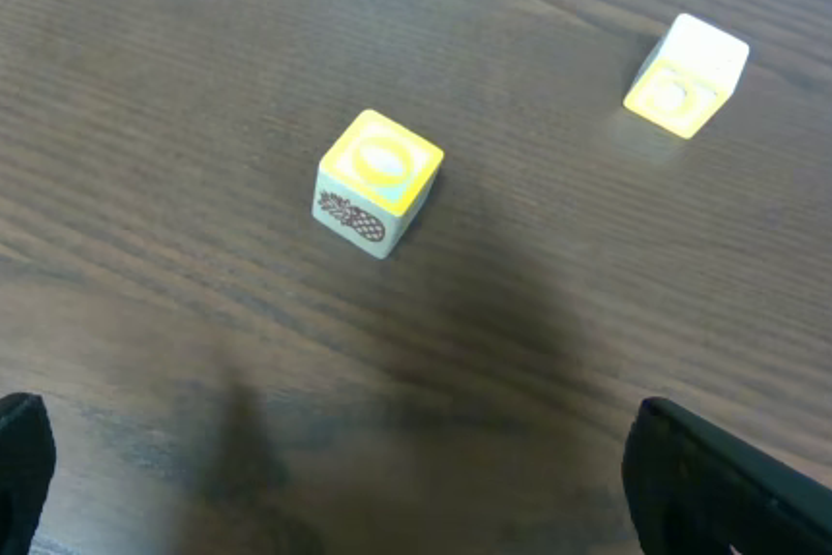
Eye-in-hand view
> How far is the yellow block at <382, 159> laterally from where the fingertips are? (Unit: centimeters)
right by 1.5 cm
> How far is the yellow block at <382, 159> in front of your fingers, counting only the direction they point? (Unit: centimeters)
10.9 cm
